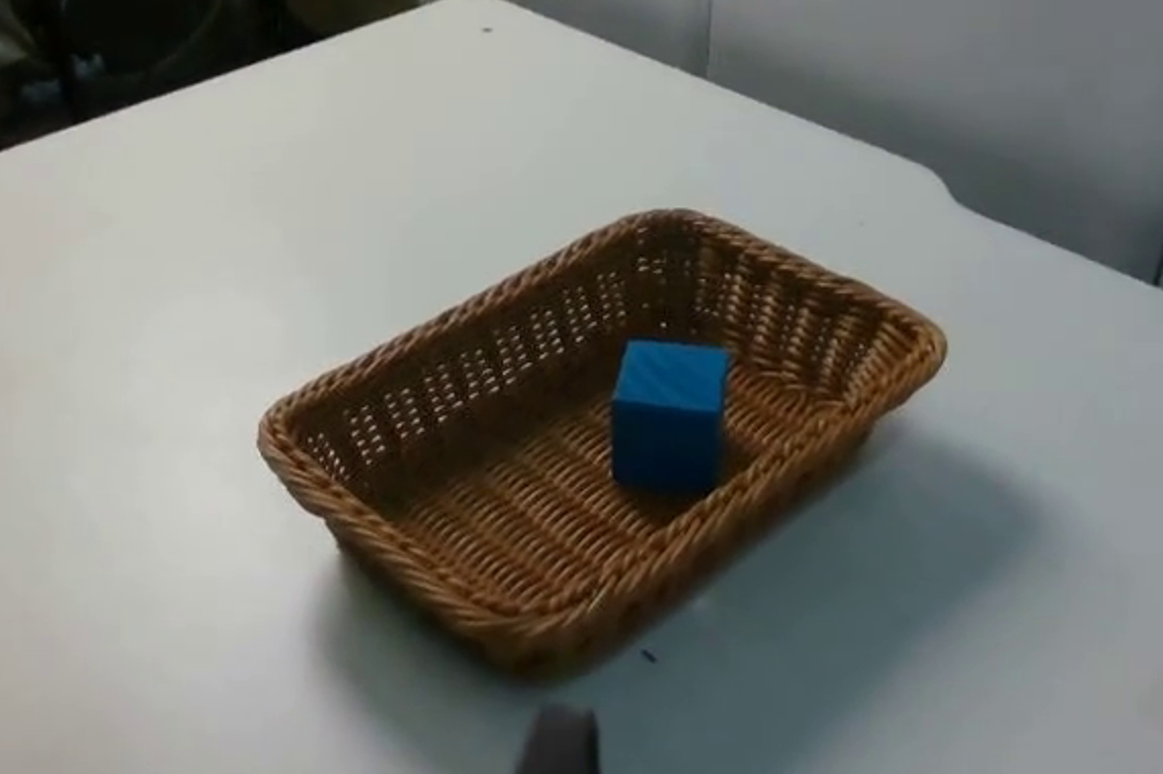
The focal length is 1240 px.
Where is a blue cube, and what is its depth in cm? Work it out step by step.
Pixel: (673, 418)
Endpoints: (662, 493), (672, 343)
Size in the image = √((672 - 662)² + (493 - 343)²) = 150 px
Actual size ≈ 7.3 cm
Distance = focal length × actual size / size in the image = 1240 × 7.3 / 150 = 60.3 cm
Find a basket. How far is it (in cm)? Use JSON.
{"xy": [412, 548], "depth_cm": 49.3}
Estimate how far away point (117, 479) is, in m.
0.630
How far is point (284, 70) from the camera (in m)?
1.016
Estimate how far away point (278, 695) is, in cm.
52.2
